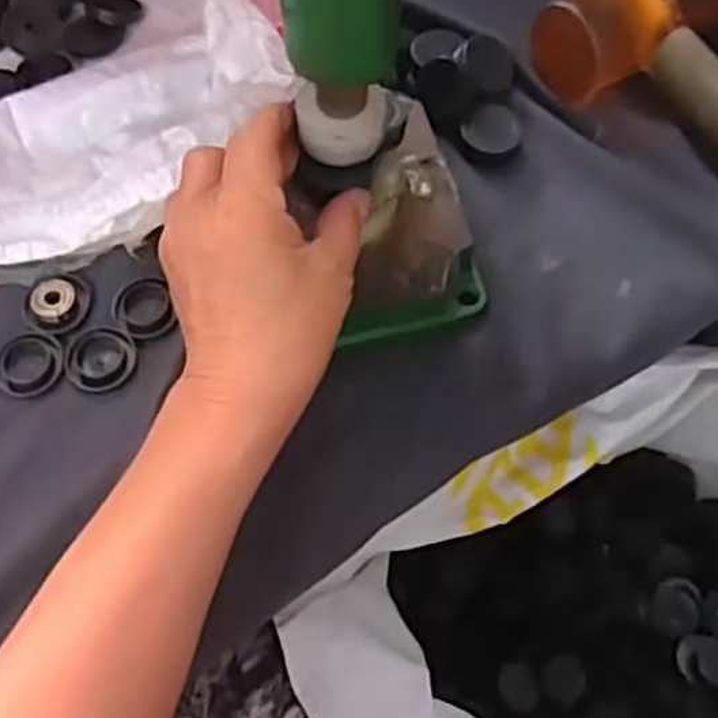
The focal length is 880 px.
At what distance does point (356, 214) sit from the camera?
1.271ft

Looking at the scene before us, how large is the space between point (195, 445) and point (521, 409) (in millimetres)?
169

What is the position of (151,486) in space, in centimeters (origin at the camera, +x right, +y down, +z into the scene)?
(-7.7, 4.7, 32.5)

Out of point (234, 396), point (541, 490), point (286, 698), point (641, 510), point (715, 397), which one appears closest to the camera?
point (234, 396)

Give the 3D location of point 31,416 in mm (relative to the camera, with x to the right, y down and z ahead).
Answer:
(-157, 28, 418)

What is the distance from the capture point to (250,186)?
344mm

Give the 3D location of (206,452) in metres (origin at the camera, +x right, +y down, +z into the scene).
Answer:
(-0.057, 0.035, 0.328)

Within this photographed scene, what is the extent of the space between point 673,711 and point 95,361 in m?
0.432

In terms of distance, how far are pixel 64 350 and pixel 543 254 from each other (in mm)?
247

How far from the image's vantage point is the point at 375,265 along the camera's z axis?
0.423 m

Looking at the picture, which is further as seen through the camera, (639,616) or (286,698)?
(639,616)

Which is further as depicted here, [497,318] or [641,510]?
[641,510]

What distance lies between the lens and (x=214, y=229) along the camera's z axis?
13.29 inches

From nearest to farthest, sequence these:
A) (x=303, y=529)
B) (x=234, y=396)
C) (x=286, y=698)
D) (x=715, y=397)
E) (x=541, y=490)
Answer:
1. (x=234, y=396)
2. (x=303, y=529)
3. (x=286, y=698)
4. (x=541, y=490)
5. (x=715, y=397)

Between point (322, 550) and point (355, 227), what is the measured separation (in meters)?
0.144

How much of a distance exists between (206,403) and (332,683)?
6.96 inches

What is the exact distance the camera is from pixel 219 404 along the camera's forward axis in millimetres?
336

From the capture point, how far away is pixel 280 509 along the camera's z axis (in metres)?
0.389

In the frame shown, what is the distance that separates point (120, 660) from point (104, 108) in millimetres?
298

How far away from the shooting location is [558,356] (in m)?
0.435

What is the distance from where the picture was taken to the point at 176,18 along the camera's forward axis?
519 millimetres

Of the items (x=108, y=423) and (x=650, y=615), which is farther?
(x=650, y=615)

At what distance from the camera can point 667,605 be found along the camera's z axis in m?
0.628
